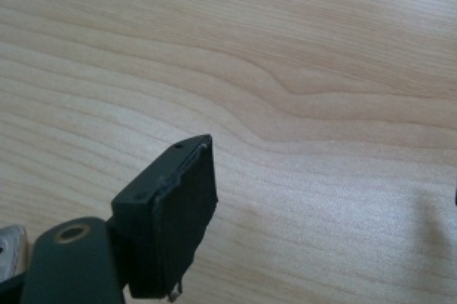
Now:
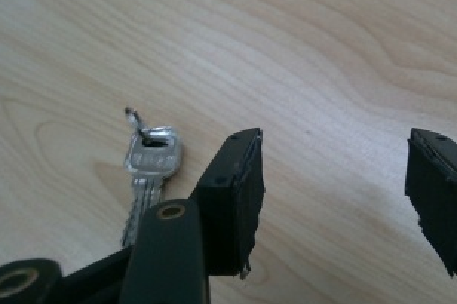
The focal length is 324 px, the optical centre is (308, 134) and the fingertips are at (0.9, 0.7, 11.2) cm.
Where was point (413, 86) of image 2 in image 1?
[315, 113]
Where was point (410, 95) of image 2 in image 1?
[313, 123]
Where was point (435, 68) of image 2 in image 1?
[336, 89]
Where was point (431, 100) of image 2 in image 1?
[338, 123]
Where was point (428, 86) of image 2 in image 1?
[332, 110]
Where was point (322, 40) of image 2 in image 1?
[207, 85]
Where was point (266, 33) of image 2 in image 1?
[141, 89]
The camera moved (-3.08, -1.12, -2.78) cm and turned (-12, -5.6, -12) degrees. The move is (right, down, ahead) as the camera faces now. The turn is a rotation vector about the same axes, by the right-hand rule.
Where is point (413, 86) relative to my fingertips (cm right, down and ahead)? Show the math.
Match in image 1: (315, 113)
Lens distortion: small
Corrected for the turn = (315, 113) rotated by (12, 5.6, 12) degrees = (359, 48)
Disparity in x = 359 - 413 = -54 px
Pixels from centre = 359 - 308 = 51 px
Depth = (focal length * move right - pixels from centre * move ahead) / disparity = (324 * (-3.08) - 51 * (-2.78)) / (-54) = (-997.92 - (-141.78)) / (-54) = -856.14 / (-54) = 15.9 cm
Right of the camera = (x - centre x) * depth / focal length = (413 - 308) * 15.9 / 324 = 5.2 cm
Down from the camera = (y - centre y) * depth / focal length = (86 - 134) * 15.9 / 324 = -2.4 cm
From the fingertips = (right, down, depth) - fingertips = (5.2, -2.4, 15.9) - (0.9, 0.7, 11.2) = (4.3, -3.1, 4.7) cm
Between the fingers? no
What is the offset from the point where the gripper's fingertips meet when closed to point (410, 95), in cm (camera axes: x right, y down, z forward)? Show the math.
Match in image 1: (313, 123)
Lens distortion: small
Corrected for the turn = (313, 123) rotated by (12, 5.6, 12) degrees = (355, 58)
Disparity in x = 355 - 410 = -55 px
Pixels from centre = 355 - 308 = 47 px
Depth = (focal length * move right - pixels from centre * move ahead) / disparity = (324 * (-3.08) - 47 * (-2.78)) / (-55) = (-997.92 - (-130.66)) / (-55) = -867.26 / (-55) = 15.8 cm
Right of the camera = (x - centre x) * depth / focal length = (410 - 308) * 15.8 / 324 = 5.0 cm
Down from the camera = (y - centre y) * depth / focal length = (95 - 134) * 15.8 / 324 = -1.9 cm
From the fingertips = (right, down, depth) - fingertips = (5.0, -1.9, 15.8) - (0.9, 0.7, 11.2) = (4.1, -2.6, 4.6) cm
Between the fingers? no
